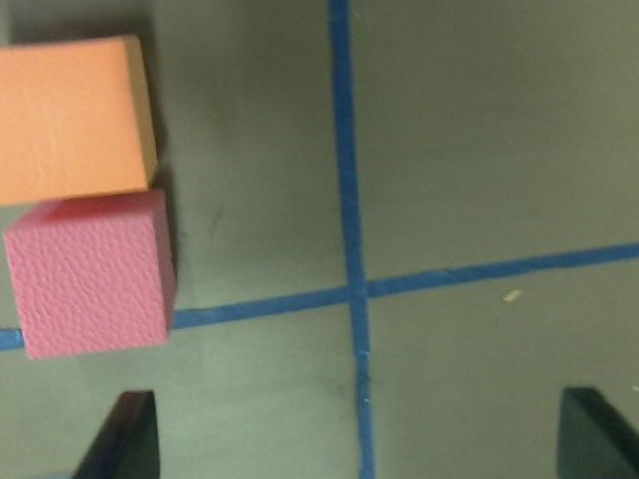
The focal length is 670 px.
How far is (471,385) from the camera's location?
327 millimetres

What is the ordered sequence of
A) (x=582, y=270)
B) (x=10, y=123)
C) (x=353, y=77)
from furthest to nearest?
(x=582, y=270), (x=353, y=77), (x=10, y=123)

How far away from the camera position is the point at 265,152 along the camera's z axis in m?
0.279

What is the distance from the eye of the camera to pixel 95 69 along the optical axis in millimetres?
228

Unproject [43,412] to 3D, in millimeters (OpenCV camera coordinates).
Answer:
(-124, 78, 299)

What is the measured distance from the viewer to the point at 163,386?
0.305 meters

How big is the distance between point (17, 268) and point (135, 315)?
0.043 m

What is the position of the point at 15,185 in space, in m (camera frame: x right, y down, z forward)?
(-0.107, -0.019, 0.234)

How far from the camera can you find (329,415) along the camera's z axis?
32.0 cm

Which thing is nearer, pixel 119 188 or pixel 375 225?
pixel 119 188

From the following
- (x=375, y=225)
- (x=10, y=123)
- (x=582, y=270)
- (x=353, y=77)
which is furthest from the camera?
(x=582, y=270)

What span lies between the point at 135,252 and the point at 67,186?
3.3cm

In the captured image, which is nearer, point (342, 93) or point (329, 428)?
point (342, 93)

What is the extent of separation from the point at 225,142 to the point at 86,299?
8.5 cm

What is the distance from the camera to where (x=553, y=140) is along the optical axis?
11.70 inches

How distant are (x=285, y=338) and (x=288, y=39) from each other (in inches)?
5.17

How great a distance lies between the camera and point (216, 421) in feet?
1.026

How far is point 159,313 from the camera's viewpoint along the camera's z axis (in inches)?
9.58

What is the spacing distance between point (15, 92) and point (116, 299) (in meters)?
0.079

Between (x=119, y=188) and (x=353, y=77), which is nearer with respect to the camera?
(x=119, y=188)

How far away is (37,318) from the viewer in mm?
236

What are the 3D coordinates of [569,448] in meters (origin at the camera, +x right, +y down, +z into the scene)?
(0.052, 0.043, 0.140)

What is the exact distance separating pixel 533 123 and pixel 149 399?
0.718 feet
